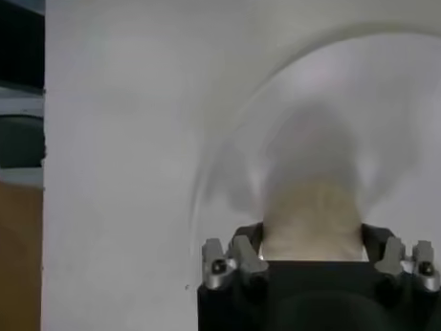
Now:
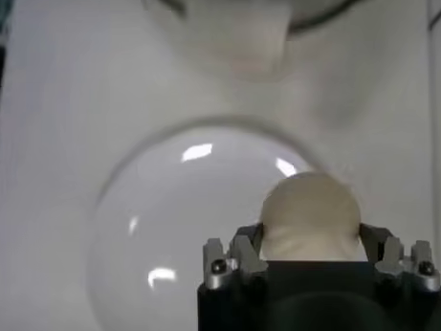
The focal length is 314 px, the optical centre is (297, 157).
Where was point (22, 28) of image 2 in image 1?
out of view
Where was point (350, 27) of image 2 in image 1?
out of view
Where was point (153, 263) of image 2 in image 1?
hidden
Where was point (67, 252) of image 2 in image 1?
[166, 263]
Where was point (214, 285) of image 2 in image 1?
on the gripper
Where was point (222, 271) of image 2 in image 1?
on the gripper
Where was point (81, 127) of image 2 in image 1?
[164, 75]
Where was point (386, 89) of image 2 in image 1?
out of view
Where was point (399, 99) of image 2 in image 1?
out of view
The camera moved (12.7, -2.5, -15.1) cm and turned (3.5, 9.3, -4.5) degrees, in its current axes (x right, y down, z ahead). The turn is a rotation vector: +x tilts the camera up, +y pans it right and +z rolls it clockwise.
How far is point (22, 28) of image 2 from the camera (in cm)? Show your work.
Same point in image 1: out of view, so can't triangulate
Depth by eye ≈ 39.3 cm
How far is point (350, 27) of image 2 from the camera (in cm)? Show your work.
Same point in image 1: out of view, so can't triangulate
Depth by eye ≈ 48.0 cm
